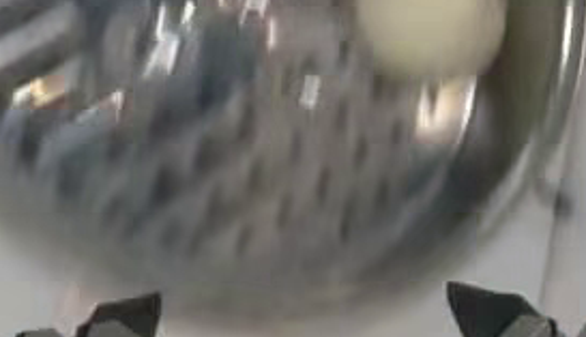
How far does point (x=511, y=243) lie from the point of view of this shot (centimetres)? Round it. Tell me briefly. Point (x=511, y=243) has a depth from the camera of 56 cm.
At what distance from the camera does point (x=129, y=183) appear (centimetres)? Round it. Tell me briefly. The range from the camera to point (x=129, y=183) is 32 cm.
Please tell me the depth of point (x=157, y=5) as seen from the camera. (Unit: centimetres) Round it. Tell me briefly. In camera coordinates, point (x=157, y=5) has a depth of 33 cm.
Let me know the depth of point (x=479, y=48). (Unit: centimetres) Round it. Tell me briefly. The distance between the lens and point (x=479, y=48) is 34 cm.
So how far away from us is point (x=220, y=308) in this picture (centimetres)? Round it. Tell me briefly. The camera sees point (x=220, y=308) at a depth of 30 cm.
